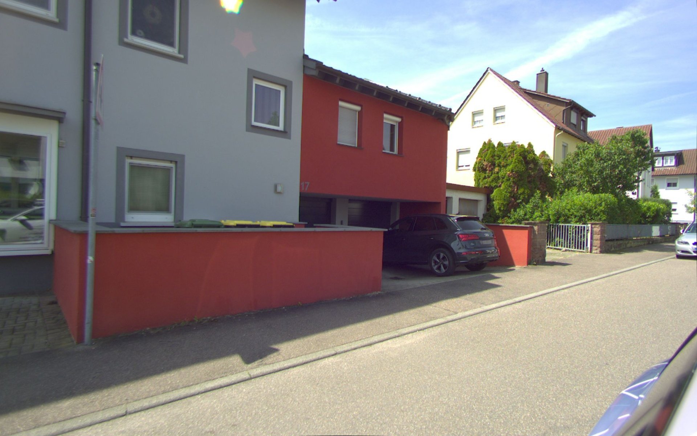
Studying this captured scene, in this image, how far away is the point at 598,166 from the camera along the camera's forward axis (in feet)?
52.4

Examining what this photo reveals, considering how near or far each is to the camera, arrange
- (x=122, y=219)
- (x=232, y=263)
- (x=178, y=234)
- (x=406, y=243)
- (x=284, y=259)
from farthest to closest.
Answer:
(x=406, y=243), (x=122, y=219), (x=284, y=259), (x=232, y=263), (x=178, y=234)

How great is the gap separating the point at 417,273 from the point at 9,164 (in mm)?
10390

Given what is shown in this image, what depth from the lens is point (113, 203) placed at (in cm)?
644

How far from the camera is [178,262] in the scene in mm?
4550

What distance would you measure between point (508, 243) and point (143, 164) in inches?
393

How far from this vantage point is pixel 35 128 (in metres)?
5.66

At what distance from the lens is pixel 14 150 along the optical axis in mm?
7766

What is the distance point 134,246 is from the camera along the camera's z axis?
167 inches

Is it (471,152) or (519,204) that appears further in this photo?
(471,152)

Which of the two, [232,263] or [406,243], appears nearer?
[232,263]

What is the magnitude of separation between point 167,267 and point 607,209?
16.5 meters

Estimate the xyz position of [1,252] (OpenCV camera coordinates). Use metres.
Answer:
(-5.13, 0.56, 5.40)

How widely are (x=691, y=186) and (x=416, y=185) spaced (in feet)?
161

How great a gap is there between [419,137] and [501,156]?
7.69 m

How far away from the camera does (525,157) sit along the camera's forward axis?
56.1 ft

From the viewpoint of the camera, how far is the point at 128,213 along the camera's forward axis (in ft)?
22.0

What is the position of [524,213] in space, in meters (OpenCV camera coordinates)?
(8.31, 0.00, 16.60)

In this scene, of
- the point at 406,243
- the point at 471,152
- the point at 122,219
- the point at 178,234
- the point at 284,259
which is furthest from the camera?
the point at 471,152

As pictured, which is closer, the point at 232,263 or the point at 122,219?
the point at 232,263

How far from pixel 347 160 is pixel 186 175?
14.1 feet

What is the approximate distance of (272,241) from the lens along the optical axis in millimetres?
5350

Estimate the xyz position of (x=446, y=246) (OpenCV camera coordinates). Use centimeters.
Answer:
(279, 86, 978)
